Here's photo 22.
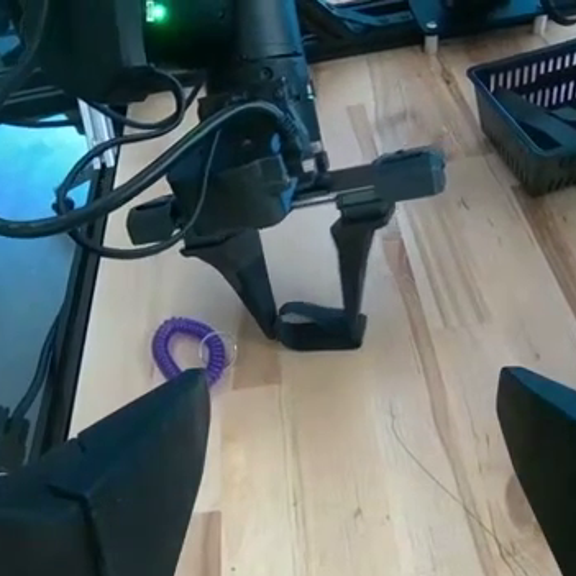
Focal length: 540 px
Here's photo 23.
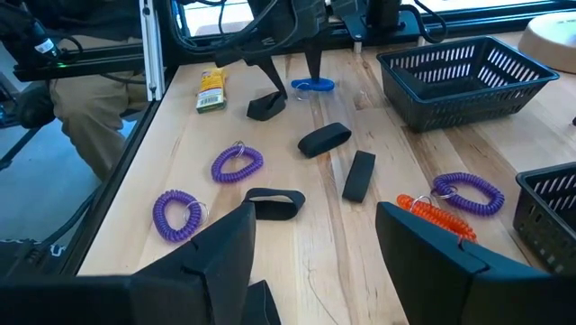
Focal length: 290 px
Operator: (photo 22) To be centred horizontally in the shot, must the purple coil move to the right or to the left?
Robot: right
